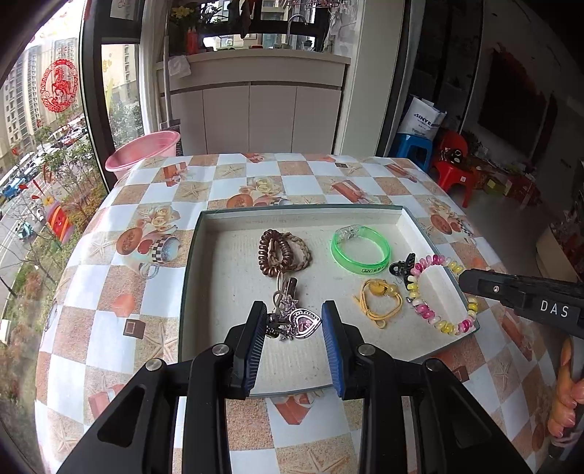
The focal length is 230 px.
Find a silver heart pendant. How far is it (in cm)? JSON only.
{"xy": [305, 321], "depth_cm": 14.5}
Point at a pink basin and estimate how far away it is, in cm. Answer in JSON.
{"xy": [159, 143], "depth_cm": 89.8}
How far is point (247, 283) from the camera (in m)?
0.232
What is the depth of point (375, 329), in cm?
20.5
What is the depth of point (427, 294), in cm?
24.0
